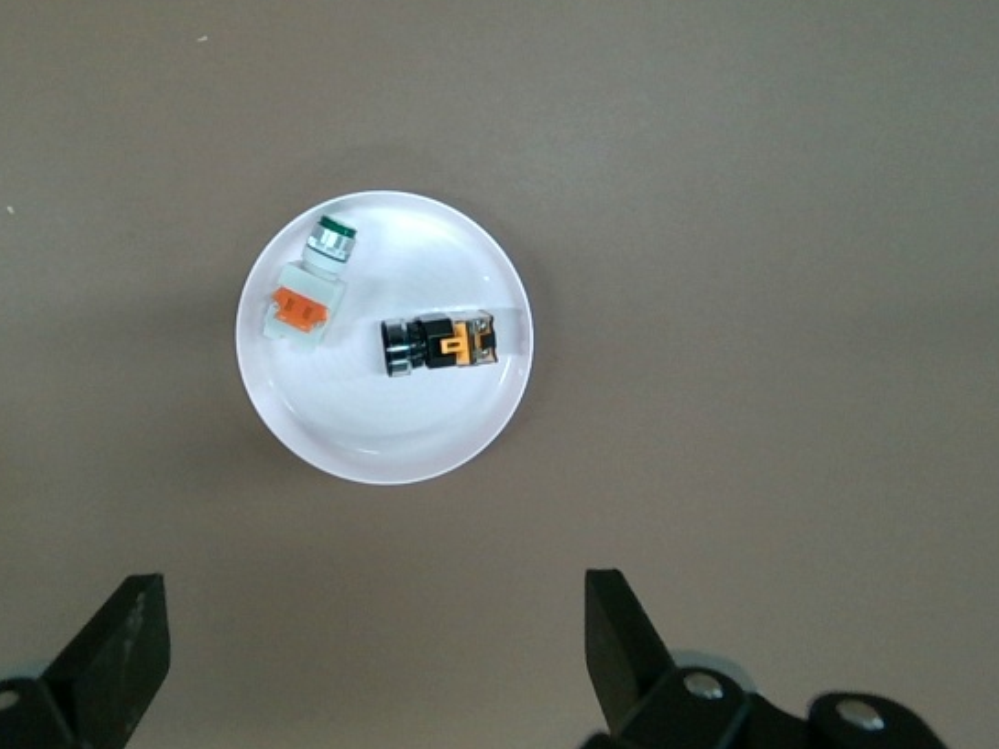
left or right of the jaws: the orange switch
a) left b) right
b

How far ahead of the fingertips is the orange switch, measured along the gripper's pointing direction?
a) 0.42 m b) 0.26 m c) 0.16 m
b

Looking down the gripper's axis, how far ahead of the tips is the white plate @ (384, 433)?
a) 0.30 m b) 0.16 m
a

In the camera's picture, would you move the gripper up or down to point at the orange switch?
a) down b) up
b

